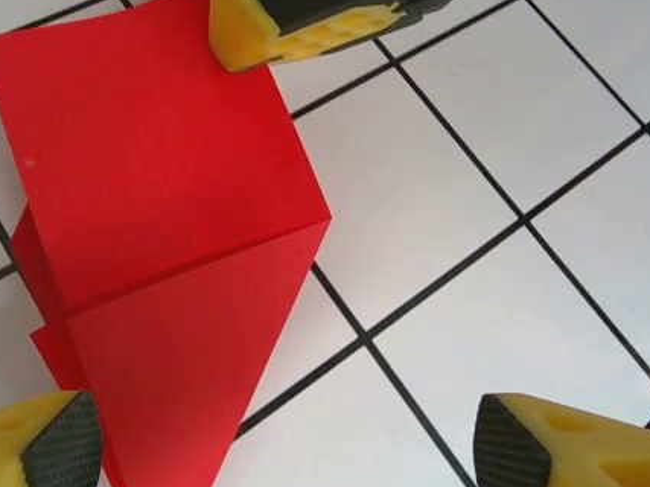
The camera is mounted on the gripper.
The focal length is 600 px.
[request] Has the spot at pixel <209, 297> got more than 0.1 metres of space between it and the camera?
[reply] Yes.
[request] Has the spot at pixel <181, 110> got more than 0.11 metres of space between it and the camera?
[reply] Yes.
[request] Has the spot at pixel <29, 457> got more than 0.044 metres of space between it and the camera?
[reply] Yes.
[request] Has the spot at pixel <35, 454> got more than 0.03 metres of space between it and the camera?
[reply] Yes.
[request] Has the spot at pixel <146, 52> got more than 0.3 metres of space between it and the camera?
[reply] No.
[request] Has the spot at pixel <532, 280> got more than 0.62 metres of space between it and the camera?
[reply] No.
